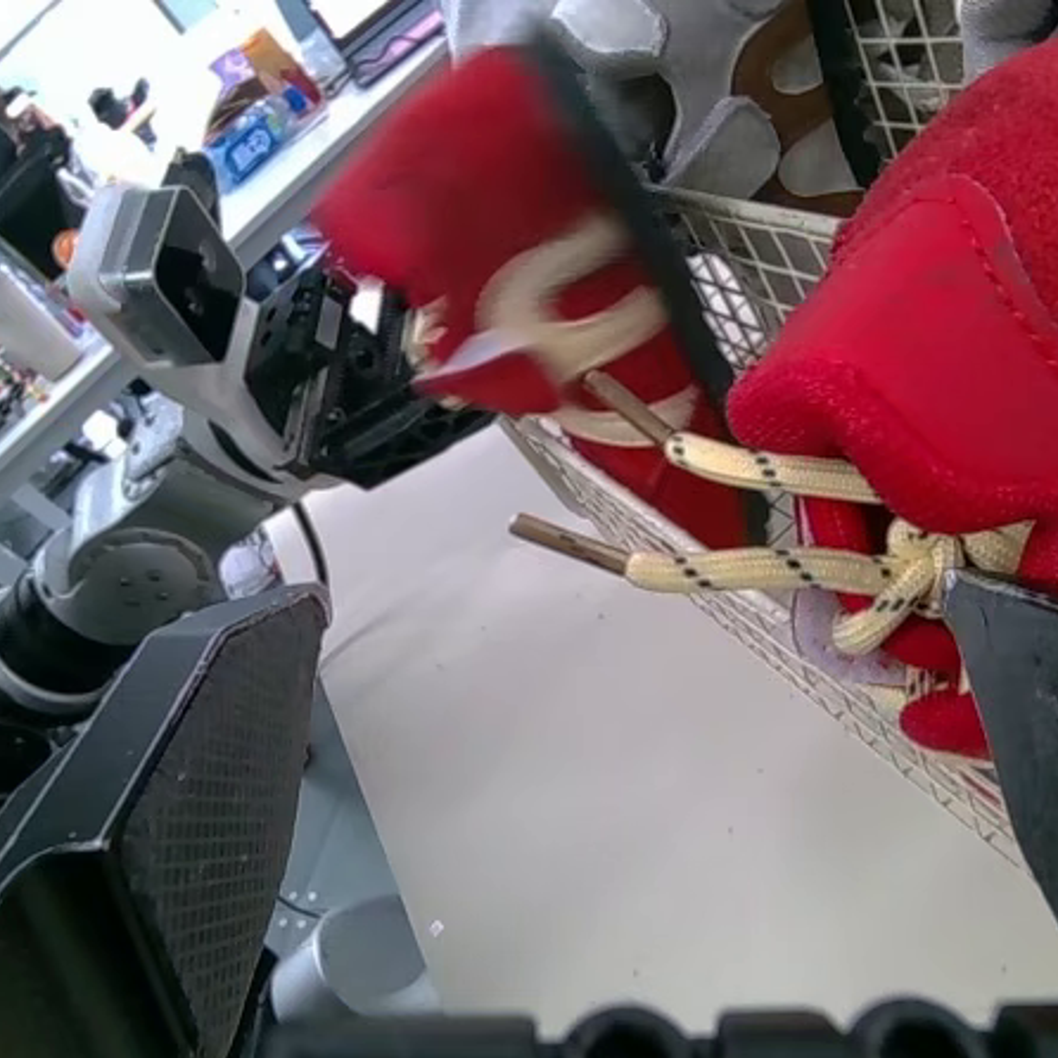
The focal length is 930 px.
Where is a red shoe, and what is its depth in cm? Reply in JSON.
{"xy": [494, 202], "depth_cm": 18.1}
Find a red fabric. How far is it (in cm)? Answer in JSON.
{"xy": [1021, 345], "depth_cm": 10.4}
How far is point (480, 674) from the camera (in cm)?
39.0
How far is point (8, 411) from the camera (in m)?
1.336
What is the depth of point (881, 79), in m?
0.260
